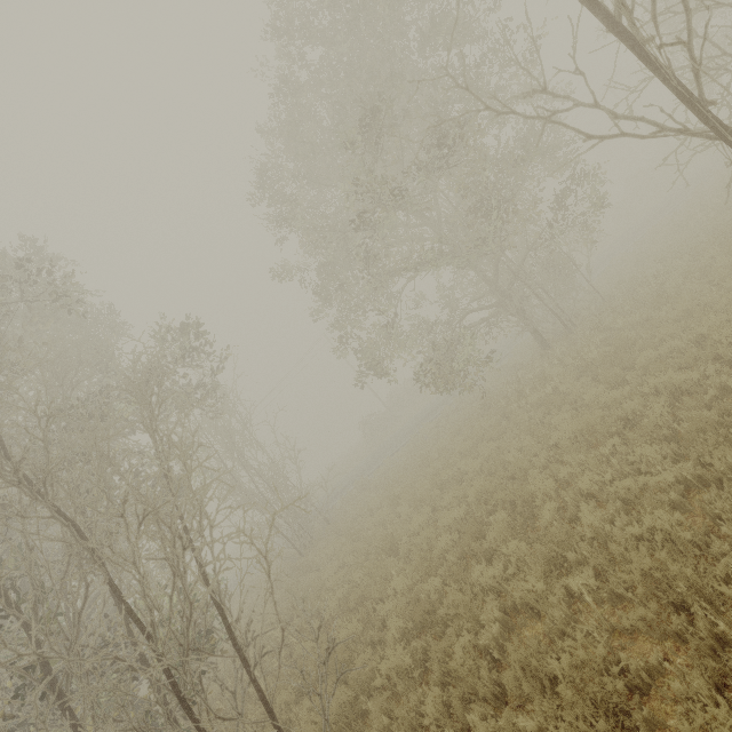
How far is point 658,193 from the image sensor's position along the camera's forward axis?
107ft

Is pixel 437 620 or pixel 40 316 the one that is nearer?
pixel 437 620

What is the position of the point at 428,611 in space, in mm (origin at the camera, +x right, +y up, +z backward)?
(1142, -4496, -6707)

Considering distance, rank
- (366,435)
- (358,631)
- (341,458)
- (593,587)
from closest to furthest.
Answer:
1. (593,587)
2. (358,631)
3. (366,435)
4. (341,458)

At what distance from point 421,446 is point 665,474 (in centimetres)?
1306

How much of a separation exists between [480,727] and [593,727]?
1279mm

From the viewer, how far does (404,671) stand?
5777 mm

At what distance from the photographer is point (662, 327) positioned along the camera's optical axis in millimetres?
9000

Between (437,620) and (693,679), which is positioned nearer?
(693,679)

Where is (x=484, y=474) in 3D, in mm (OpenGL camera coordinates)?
(3222, -2942, -9961)

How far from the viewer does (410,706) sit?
528cm

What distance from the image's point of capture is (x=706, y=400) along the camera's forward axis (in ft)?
20.1

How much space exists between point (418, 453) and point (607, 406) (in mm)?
10354

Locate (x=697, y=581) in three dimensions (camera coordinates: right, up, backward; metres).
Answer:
(3.42, -2.23, -3.78)

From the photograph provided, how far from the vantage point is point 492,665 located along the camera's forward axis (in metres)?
5.05

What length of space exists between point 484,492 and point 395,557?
3.54 meters

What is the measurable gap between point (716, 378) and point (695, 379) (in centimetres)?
33

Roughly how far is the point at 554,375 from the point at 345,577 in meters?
9.29

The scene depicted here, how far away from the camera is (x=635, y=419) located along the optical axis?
7305mm

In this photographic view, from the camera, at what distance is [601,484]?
20.2ft

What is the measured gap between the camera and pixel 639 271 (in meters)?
15.2

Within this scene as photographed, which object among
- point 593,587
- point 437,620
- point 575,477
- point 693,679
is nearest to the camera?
point 693,679
